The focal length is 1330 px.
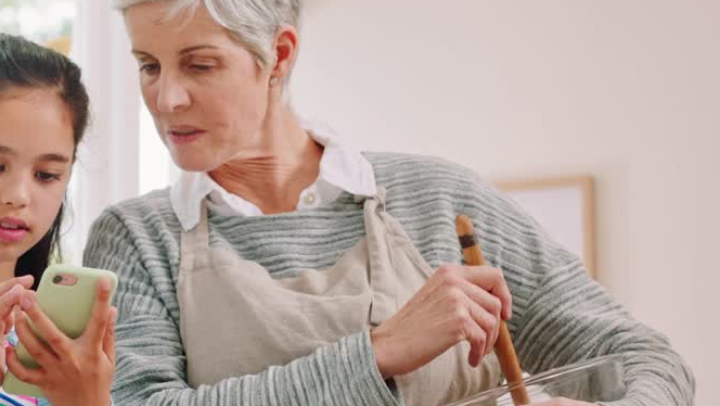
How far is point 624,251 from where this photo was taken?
156 inches

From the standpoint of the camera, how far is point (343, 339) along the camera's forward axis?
3.70 feet

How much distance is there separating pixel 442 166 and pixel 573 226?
2614 millimetres

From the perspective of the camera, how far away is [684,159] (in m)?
3.94

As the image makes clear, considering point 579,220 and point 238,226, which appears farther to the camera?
point 579,220

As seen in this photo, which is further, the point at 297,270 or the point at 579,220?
the point at 579,220

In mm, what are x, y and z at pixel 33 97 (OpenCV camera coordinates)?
(-322, -105, 1297)

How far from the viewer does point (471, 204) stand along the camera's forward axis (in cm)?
140

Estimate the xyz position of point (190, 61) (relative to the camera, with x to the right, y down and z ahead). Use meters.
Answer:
(-0.17, -0.14, 1.33)

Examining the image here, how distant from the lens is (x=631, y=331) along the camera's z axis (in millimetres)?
1295

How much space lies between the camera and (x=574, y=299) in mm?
1350

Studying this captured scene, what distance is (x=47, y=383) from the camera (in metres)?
1.08

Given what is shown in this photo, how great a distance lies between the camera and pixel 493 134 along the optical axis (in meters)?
4.14

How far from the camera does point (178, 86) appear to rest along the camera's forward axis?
1.33m

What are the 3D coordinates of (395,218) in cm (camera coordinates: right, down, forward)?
(4, 2, 138)

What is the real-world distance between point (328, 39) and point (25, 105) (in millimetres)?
3160

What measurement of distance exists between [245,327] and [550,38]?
3022mm

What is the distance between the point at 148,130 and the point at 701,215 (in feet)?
5.30

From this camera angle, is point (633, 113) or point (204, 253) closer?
point (204, 253)

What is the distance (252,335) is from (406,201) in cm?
25

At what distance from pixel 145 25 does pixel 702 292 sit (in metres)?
2.83
